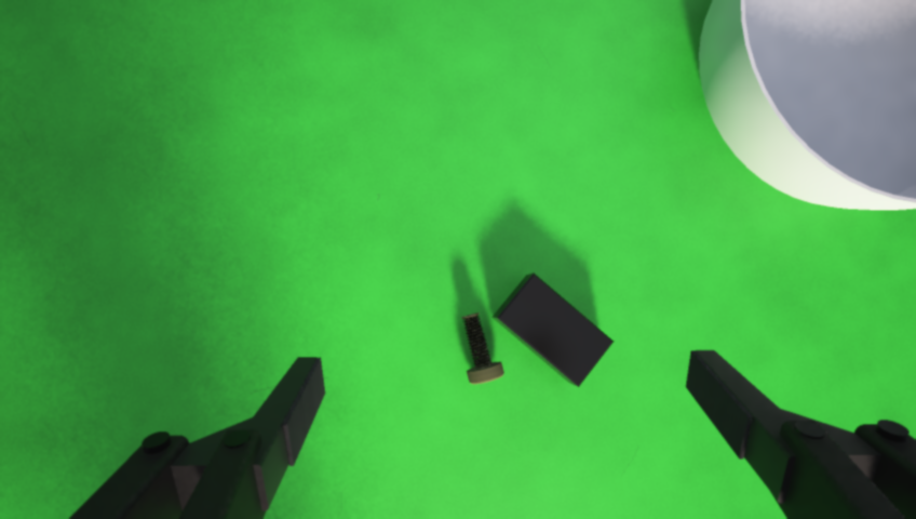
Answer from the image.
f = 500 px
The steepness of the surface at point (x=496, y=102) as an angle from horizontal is 0°.
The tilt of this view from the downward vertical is 8°.
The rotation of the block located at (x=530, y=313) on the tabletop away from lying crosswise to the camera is 40°.
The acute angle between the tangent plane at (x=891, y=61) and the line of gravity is 90°.
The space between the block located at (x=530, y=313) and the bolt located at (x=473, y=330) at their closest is 5 mm.
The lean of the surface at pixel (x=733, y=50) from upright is 4°.
